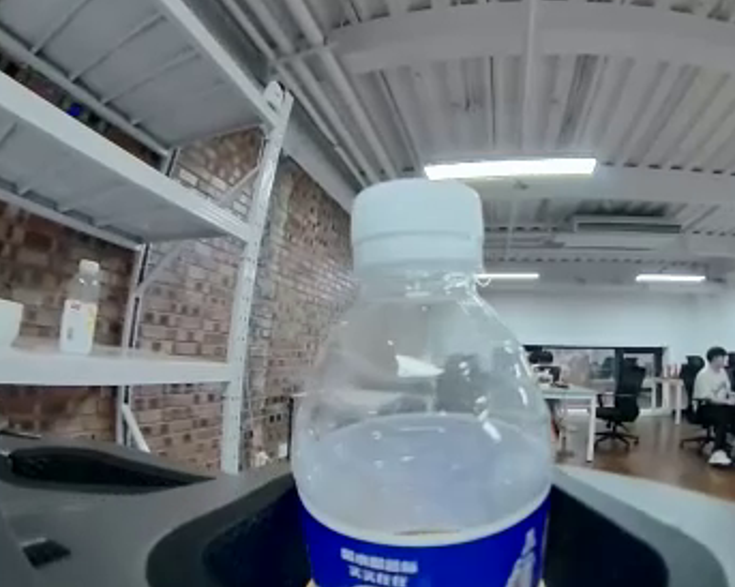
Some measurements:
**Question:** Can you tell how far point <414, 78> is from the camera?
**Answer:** Around 1.91 m.

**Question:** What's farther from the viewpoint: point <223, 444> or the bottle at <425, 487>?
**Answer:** Point <223, 444> sits farther back.

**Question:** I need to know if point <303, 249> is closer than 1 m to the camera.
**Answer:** No

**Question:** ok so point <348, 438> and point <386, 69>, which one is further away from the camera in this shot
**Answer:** Looks like point <386, 69>.

